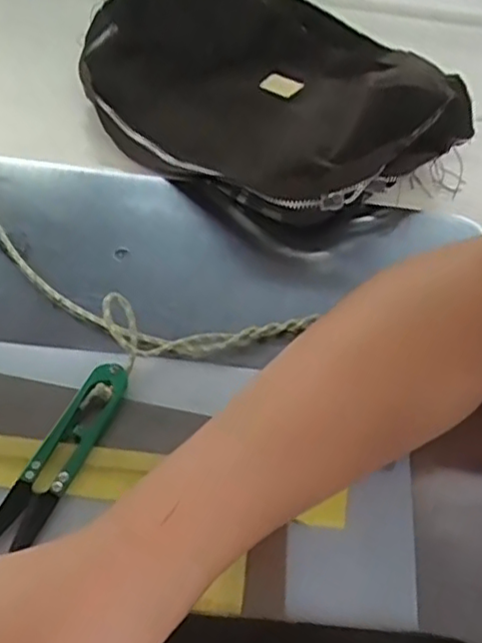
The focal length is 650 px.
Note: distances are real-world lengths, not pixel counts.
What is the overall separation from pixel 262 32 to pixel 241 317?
0.25 meters

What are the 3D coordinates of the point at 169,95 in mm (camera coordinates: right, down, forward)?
(-53, -165, 492)

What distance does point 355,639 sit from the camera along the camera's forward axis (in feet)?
0.84

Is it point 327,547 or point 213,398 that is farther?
point 213,398

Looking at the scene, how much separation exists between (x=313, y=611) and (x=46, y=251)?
9.56 inches

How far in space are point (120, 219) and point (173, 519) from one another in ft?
0.78

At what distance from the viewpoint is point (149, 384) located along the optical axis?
12.90 inches

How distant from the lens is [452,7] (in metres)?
0.67

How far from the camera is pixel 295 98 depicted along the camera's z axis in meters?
0.48

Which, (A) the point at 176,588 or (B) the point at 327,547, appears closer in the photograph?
(A) the point at 176,588

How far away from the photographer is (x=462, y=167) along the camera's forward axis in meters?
0.47

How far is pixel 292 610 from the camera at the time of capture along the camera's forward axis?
27.2cm

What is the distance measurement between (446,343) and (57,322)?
0.20 m

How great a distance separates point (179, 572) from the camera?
206 millimetres

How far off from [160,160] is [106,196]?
0.171 feet

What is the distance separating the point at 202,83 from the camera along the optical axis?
0.50 m

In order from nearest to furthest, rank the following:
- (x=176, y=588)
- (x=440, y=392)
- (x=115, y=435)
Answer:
(x=176, y=588)
(x=440, y=392)
(x=115, y=435)

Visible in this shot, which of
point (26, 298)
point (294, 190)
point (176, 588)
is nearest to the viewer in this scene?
point (176, 588)

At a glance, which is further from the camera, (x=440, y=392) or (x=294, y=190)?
(x=294, y=190)

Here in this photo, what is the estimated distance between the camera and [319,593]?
10.84 inches

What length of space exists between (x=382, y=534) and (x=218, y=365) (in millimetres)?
117

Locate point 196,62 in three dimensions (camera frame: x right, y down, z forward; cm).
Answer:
(-3.3, -18.9, 49.4)

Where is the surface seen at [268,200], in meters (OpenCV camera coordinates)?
(0.017, -0.073, 0.405)
